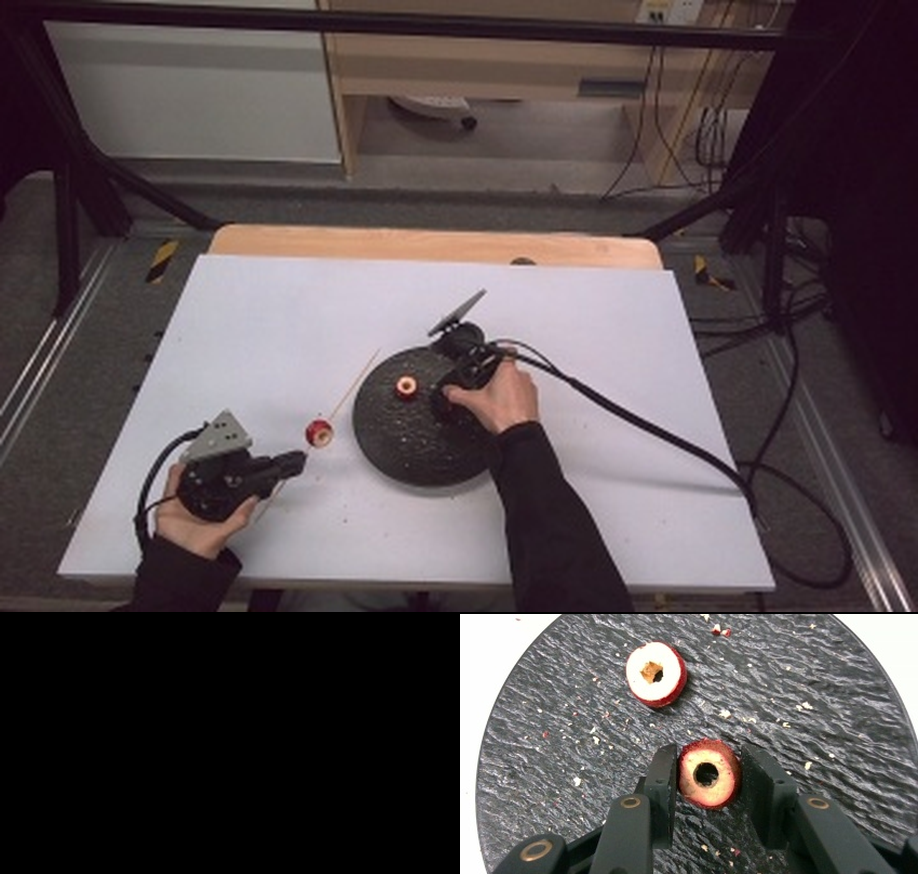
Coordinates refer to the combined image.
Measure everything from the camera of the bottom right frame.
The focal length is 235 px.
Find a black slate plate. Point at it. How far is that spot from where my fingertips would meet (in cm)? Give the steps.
Where the fingertips would meet: at (706, 757), depth ≈ 11.2 cm
Black slate plate: at (810, 722), depth ≈ 10.5 cm
Ahead = object depth − fingertip depth = 10.5 − 11.2 = -0.7 cm
Right of the fingertips ≈ 4.6 cm
Down from the fingertips ≈ -1.6 cm
Straight-line distance = √(ahead² + right² + down²) = √((-0.7)² + 4.6² + (-1.6)²) = 4.9 cm
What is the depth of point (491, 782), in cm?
12.8
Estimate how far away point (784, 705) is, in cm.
10.9
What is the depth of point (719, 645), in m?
0.116
